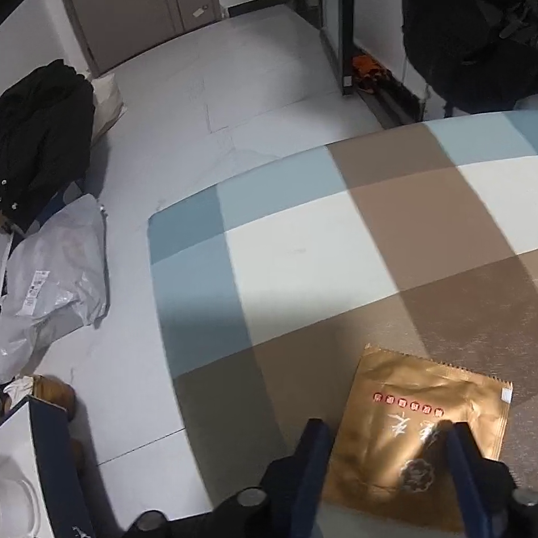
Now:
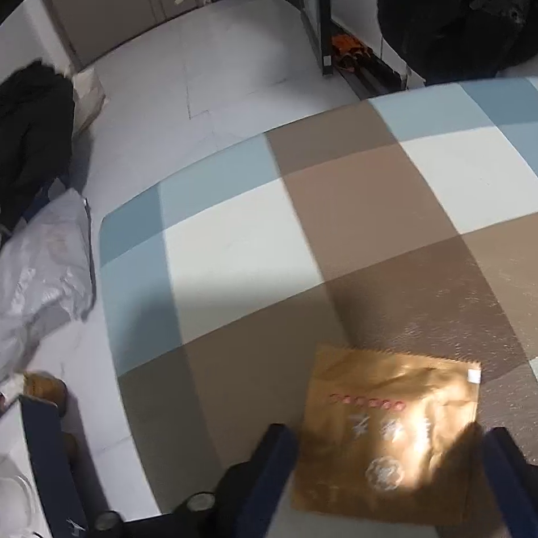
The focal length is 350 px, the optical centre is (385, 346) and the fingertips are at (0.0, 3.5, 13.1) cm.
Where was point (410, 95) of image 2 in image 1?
[460, 121]
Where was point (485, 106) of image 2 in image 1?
[528, 136]
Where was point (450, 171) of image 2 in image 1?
[503, 195]
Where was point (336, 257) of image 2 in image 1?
[409, 270]
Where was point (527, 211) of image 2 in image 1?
out of view
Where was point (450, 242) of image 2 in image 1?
[509, 261]
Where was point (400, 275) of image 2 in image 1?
[468, 289]
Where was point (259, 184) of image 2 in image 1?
[327, 194]
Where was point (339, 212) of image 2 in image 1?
[407, 227]
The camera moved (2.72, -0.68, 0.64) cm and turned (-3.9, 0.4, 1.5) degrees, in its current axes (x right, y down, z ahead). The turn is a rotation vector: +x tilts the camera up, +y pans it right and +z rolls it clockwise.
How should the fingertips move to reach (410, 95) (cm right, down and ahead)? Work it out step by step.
Match in image 1: (460, 121)
Lens distortion: too large to triangulate
Depth by eye ≈ 16.7 cm
Right of the camera ≈ 1.5 cm
Down from the camera ≈ -14.8 cm
Offset = (right, down, depth) - fingertips = (1.5, -14.8, 16.7) - (0.0, 3.5, 13.1) = (1.5, -18.3, 3.6) cm
If I closed now, would that point be between the fingertips? no
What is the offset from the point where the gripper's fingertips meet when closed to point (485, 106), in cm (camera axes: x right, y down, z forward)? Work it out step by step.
Match in image 1: (528, 136)
Lens distortion: too large to triangulate
Depth by eye ≈ 17.0 cm
Right of the camera ≈ 6.1 cm
Down from the camera ≈ -14.6 cm
Offset = (right, down, depth) - fingertips = (6.1, -14.6, 17.0) - (0.0, 3.5, 13.1) = (6.1, -18.1, 3.9) cm
If I closed now, would that point be between the fingertips? no
